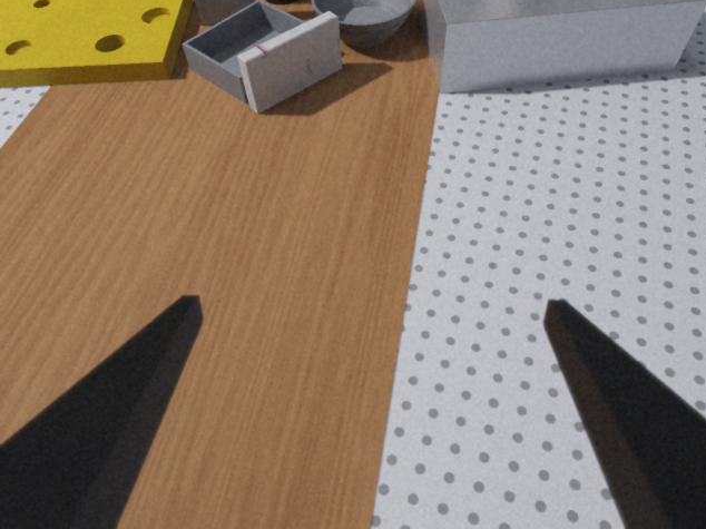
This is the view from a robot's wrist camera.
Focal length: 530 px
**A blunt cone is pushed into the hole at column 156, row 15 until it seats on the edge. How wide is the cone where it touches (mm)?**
24

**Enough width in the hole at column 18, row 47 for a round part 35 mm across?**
No.

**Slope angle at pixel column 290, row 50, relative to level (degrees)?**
90

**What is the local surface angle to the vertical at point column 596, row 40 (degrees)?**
0

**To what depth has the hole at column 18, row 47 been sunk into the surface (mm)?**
5

